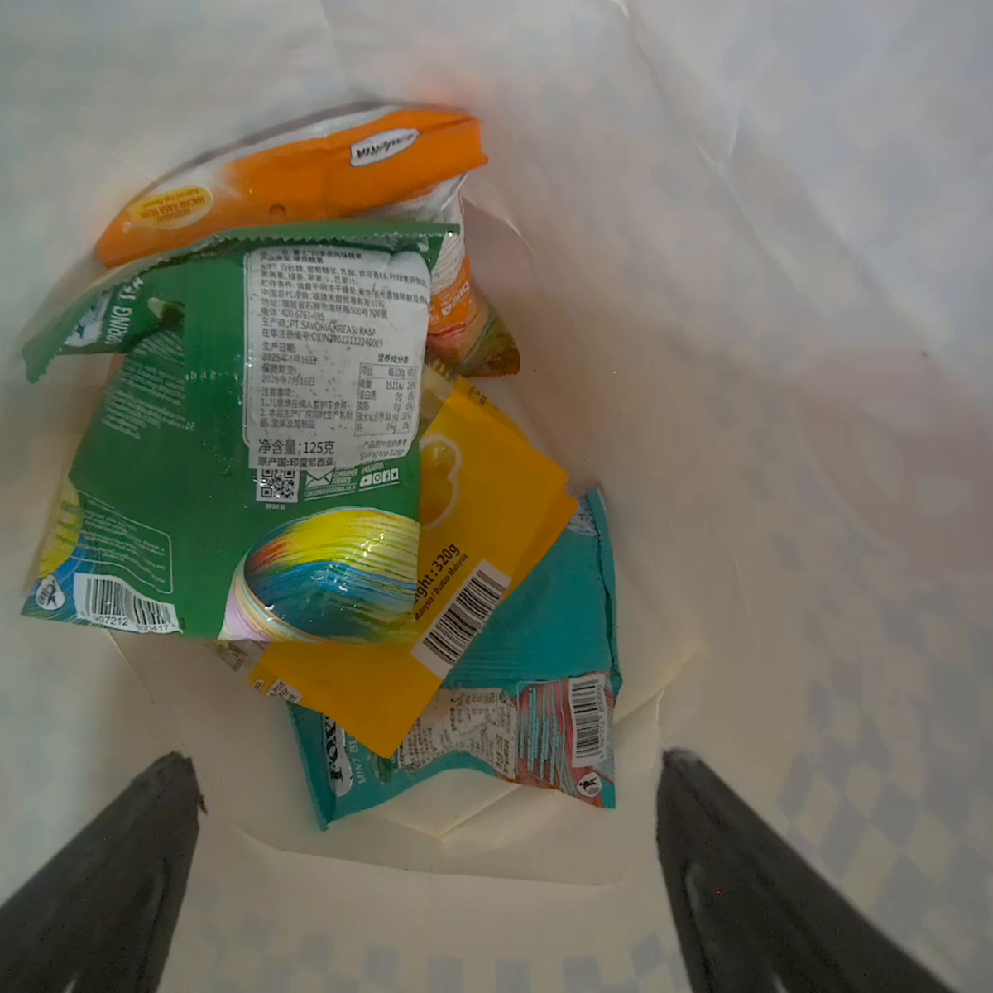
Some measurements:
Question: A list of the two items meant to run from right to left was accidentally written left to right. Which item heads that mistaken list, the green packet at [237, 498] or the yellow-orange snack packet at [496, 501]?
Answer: the green packet

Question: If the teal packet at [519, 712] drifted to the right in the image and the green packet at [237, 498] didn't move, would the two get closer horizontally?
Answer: no

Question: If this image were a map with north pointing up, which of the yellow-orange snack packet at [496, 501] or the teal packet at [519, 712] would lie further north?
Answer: the yellow-orange snack packet

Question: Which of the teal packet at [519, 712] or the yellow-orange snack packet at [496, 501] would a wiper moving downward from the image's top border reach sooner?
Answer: the yellow-orange snack packet

